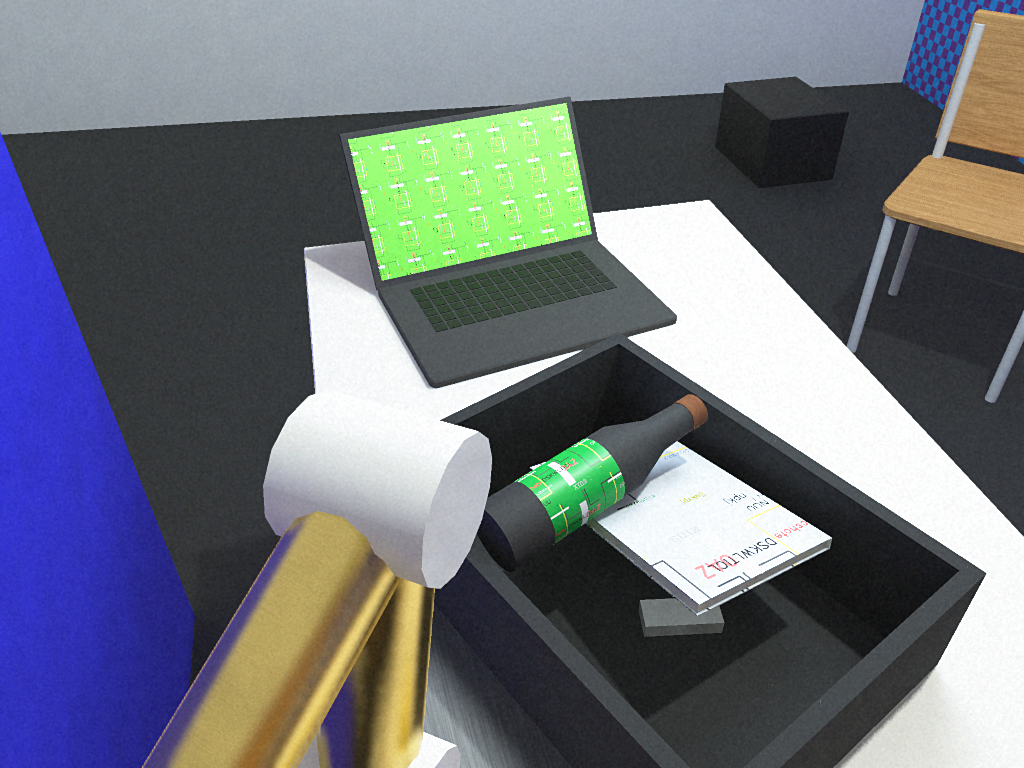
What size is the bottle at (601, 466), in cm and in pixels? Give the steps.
Actual span ~ 23.5 cm
Opposite edges: (484, 545), (700, 401)
Span in the image = sqrt((700 - 484)**2 + (545 - 401)**2) = 260 px
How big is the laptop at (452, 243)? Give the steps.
Actual span ~ 34.2 cm
Opposite edges: (371, 266), (591, 206)
Span in the image = sqrt((591 - 371)**2 + (266 - 206)**2) = 228 px
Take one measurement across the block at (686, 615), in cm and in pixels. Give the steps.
Actual span ~ 7.0 cm
Opposite edges: (640, 618), (721, 614)
Span in the image = sqrt((721 - 640)**2 + (618 - 614)**2) = 81 px
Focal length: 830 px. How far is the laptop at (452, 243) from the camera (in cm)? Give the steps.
Distance = focal length * actual span / span in the image = 830 * 34.2 / 228 = 124.5 cm
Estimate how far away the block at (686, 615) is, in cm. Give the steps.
Distance = focal length * actual span / span in the image = 830 * 7.0 / 81 = 71.7 cm
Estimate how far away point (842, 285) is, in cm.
270.8
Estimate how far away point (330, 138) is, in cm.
369.7
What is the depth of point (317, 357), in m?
1.049
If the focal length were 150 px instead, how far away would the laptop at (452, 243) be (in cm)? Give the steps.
Distance = focal length * actual span / span in the image = 150 * 34.2 / 228 = 22.5 cm
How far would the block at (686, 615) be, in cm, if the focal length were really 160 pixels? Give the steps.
Distance = focal length * actual span / span in the image = 160 * 7.0 / 81 = 13.8 cm
